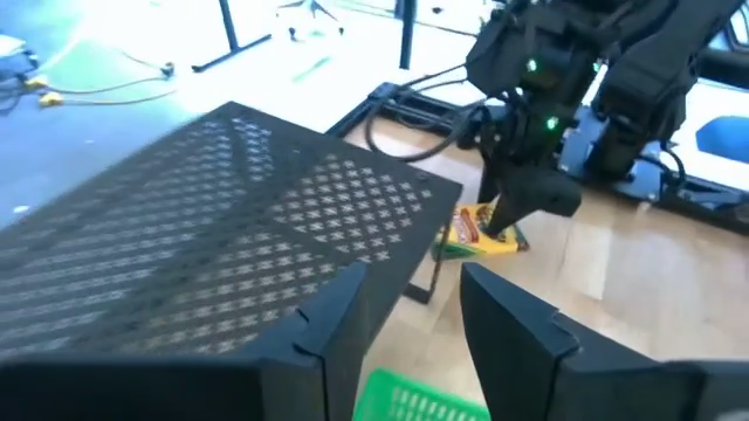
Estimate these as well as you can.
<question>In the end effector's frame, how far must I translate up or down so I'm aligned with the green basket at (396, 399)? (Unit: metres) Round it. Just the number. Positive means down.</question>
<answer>0.17</answer>
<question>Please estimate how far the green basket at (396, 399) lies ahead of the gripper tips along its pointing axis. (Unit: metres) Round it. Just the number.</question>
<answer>0.12</answer>
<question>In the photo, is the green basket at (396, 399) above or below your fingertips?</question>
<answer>below</answer>
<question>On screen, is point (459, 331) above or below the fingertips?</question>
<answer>below</answer>
